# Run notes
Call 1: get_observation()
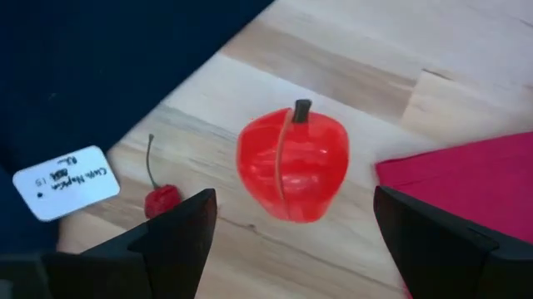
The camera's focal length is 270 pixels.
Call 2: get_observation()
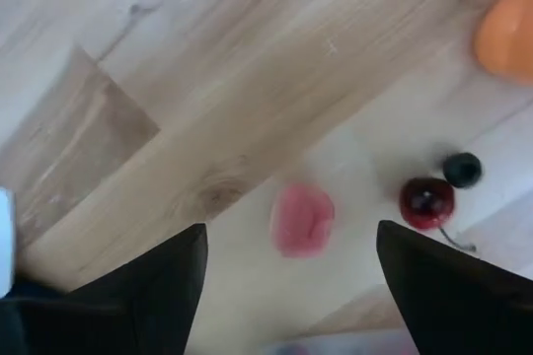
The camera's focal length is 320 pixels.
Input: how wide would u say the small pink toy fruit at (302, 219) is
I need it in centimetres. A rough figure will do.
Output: 3 centimeters.
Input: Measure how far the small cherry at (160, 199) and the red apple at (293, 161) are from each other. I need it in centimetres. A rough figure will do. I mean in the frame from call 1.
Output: 9 centimeters.
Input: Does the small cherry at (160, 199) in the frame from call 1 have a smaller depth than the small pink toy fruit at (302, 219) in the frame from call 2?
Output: No.
